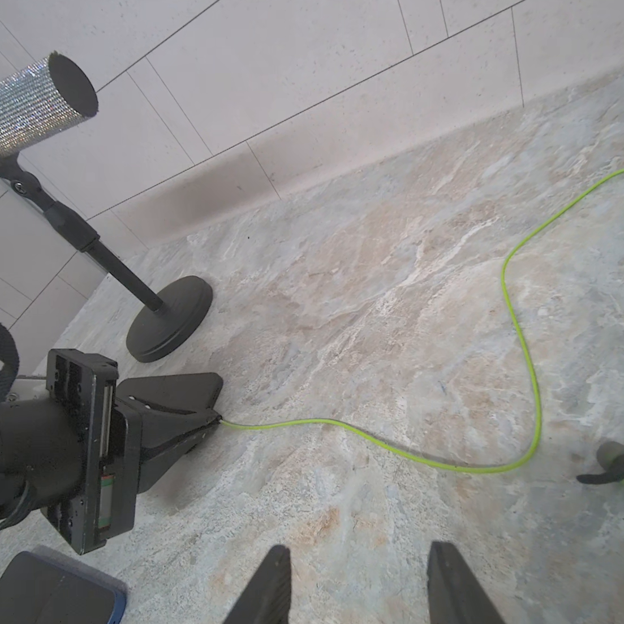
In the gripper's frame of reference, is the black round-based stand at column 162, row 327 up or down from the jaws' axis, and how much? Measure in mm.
Down 88 millimetres
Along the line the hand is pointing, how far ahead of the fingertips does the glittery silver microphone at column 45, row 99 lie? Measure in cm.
24.4 centimetres
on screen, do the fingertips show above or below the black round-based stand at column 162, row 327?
Below
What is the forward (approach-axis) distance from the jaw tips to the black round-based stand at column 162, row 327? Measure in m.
0.323 metres
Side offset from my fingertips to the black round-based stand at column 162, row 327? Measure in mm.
Left 222 millimetres
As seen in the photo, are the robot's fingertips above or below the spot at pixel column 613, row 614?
Above
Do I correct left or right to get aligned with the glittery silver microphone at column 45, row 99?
Left
